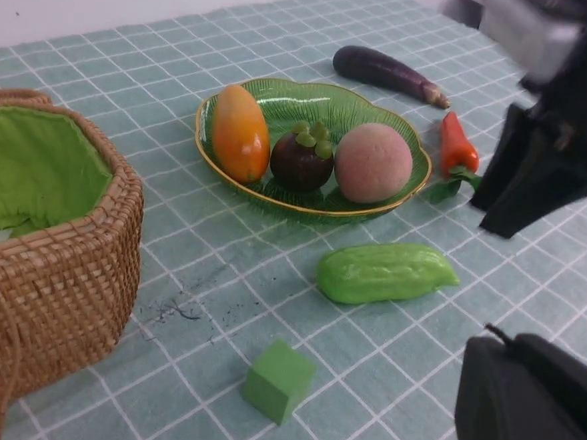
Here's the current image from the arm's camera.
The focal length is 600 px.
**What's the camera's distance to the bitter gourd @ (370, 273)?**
Looking through the camera, the bitter gourd @ (370, 273) is about 50.9 centimetres away.

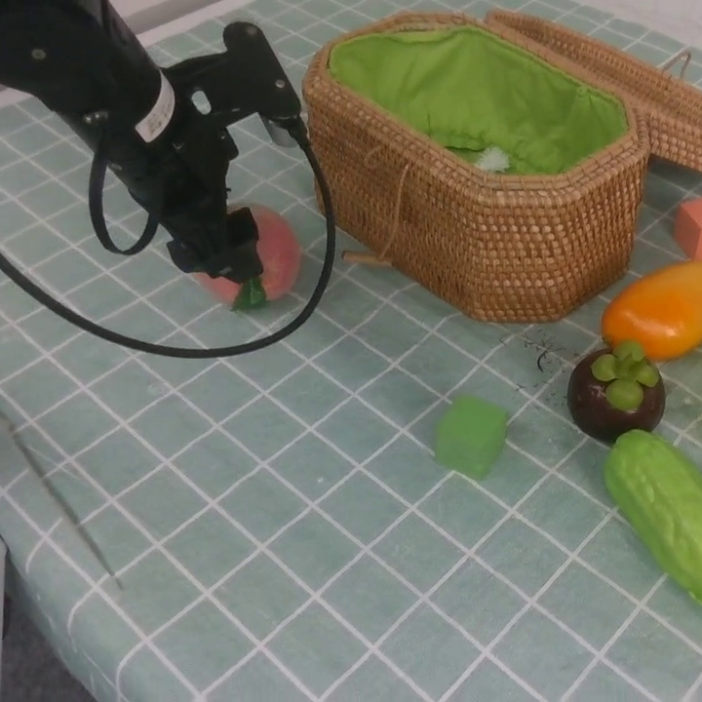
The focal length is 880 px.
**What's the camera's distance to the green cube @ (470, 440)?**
Looking through the camera, the green cube @ (470, 440) is about 54.5 centimetres away.

